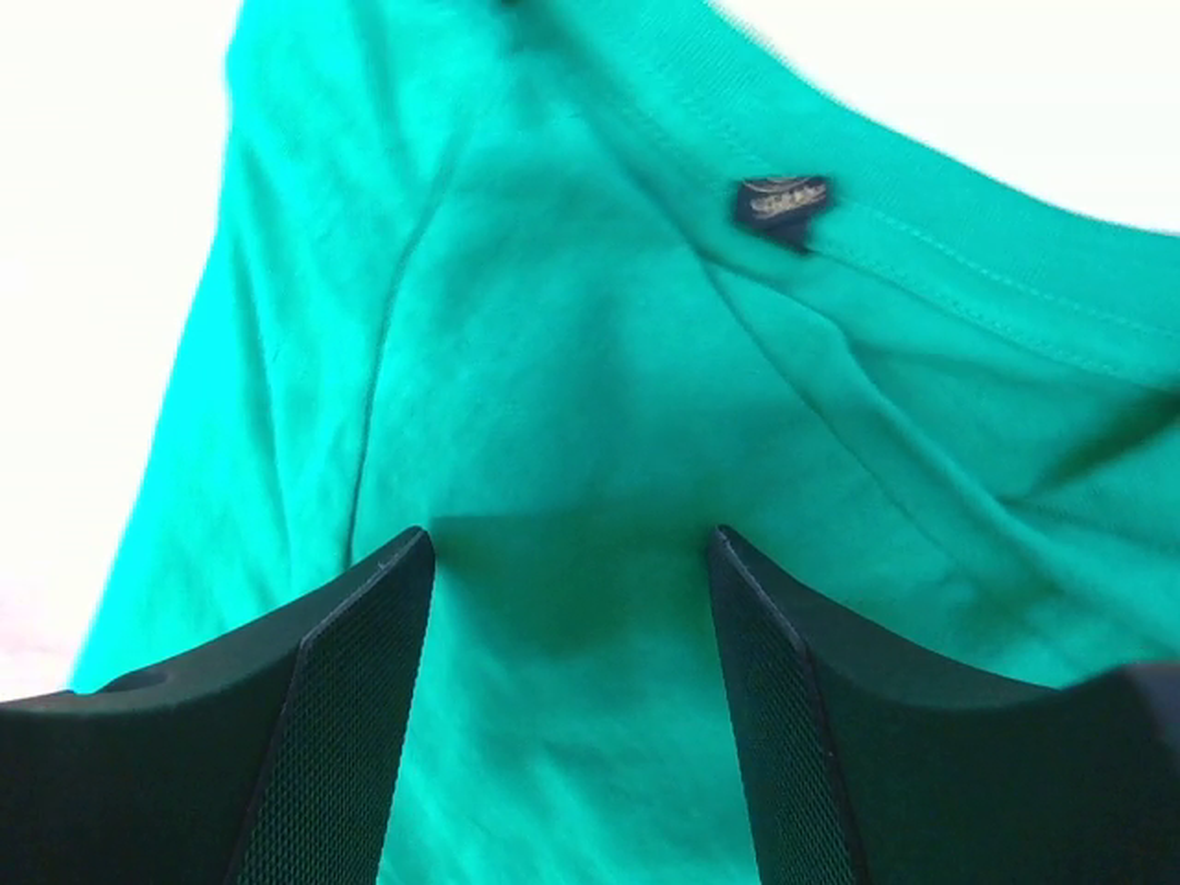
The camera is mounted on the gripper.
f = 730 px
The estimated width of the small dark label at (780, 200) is 1.6 centimeters.
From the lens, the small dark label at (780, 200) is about 13.4 centimeters away.
